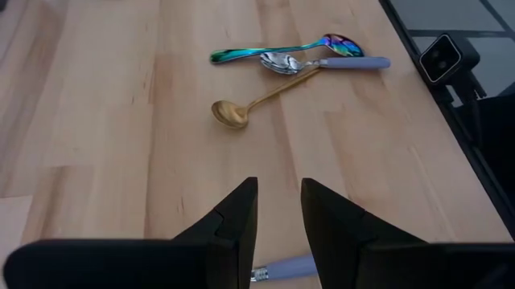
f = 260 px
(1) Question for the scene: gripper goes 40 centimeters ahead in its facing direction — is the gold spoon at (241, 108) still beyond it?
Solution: no
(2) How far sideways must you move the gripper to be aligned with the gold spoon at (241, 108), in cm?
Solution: left by 3.0 centimeters
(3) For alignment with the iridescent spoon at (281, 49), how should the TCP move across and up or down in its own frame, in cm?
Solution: right by 1.6 centimeters / up by 5.9 centimeters
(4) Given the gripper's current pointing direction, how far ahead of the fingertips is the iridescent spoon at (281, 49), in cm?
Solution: 24.8 centimeters
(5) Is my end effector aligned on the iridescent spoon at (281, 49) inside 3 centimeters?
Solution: no
